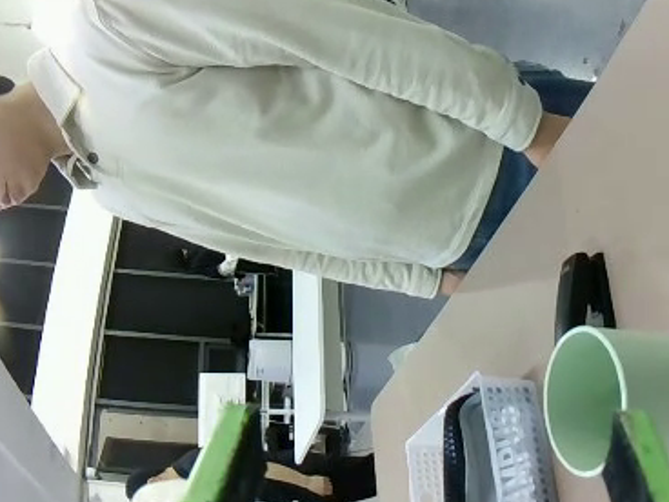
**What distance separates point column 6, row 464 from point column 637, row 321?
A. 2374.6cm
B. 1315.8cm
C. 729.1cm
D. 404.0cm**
D

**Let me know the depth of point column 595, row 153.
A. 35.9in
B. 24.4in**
B

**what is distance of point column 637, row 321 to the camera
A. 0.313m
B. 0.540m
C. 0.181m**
B

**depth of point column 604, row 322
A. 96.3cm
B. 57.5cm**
B

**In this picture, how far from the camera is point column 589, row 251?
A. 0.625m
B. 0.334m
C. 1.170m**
A

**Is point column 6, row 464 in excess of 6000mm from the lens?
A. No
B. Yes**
A

